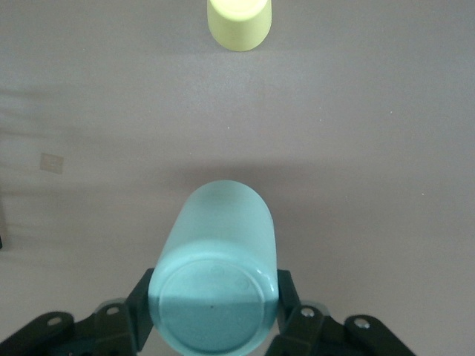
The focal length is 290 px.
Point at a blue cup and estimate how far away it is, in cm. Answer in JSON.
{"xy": [213, 289], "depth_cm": 11.9}
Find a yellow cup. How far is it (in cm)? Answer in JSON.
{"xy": [238, 22], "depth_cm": 27.2}
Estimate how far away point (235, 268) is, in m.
0.117
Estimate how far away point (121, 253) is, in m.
0.397
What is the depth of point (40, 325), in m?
0.102
